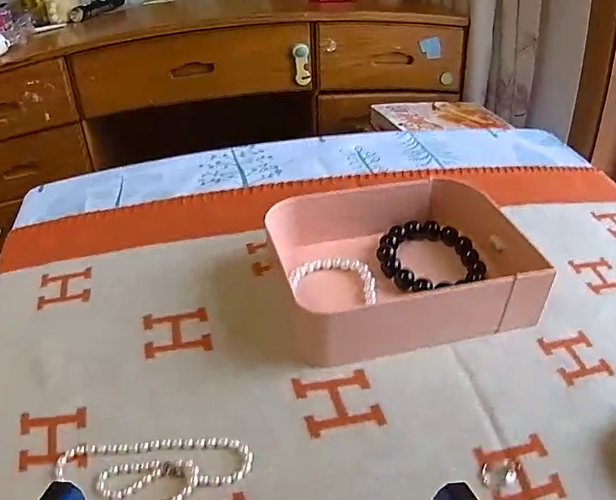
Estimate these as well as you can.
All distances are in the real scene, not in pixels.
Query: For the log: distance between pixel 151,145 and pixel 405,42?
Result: 66 centimeters.
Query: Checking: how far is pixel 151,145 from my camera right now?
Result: 124 centimeters.
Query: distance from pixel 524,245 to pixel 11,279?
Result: 41 centimeters.
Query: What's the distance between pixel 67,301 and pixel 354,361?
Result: 22 centimeters.
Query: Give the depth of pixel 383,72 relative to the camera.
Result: 106 centimeters.
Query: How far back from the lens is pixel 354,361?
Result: 31 centimeters.
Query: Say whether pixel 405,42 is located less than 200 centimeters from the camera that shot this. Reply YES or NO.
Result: YES.
